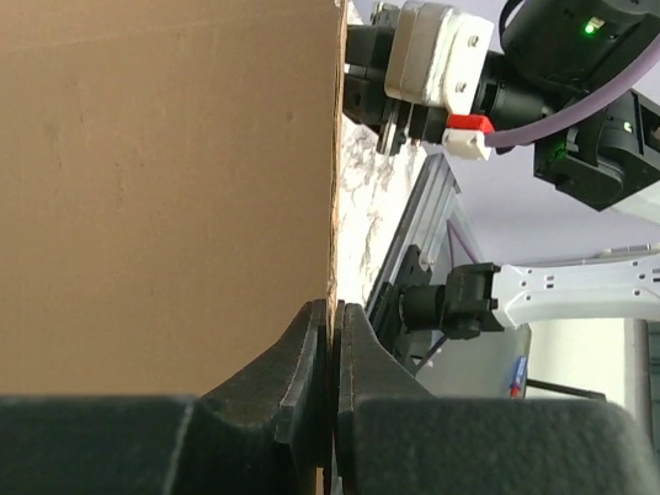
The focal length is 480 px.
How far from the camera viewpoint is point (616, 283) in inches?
19.18

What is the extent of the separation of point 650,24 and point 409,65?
0.483 ft

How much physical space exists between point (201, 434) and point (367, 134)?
0.645m

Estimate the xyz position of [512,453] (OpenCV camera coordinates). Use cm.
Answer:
(1.2, 1.4, 3.1)

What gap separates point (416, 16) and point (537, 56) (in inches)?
4.59

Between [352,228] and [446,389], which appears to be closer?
[352,228]

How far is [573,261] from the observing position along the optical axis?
0.901 m

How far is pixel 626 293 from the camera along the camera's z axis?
477 millimetres

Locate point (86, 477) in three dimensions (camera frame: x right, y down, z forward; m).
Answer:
(-0.016, 0.015, 0.031)

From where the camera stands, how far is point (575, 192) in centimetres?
32.6

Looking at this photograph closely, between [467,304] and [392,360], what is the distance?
0.508 metres

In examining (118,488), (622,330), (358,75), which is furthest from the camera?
(622,330)

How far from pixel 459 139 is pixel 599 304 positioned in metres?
0.379

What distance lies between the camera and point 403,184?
0.729 metres

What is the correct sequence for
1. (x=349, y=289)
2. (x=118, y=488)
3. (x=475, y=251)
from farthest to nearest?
(x=475, y=251) > (x=349, y=289) > (x=118, y=488)

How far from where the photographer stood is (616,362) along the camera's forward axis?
2343 mm

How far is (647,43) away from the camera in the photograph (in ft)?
0.842

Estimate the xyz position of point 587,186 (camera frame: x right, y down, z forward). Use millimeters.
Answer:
(176, -42, 318)

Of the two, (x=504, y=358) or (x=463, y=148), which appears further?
(x=504, y=358)

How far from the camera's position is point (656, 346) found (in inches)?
92.83

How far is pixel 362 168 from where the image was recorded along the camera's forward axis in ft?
2.107

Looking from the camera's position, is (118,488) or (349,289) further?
(349,289)
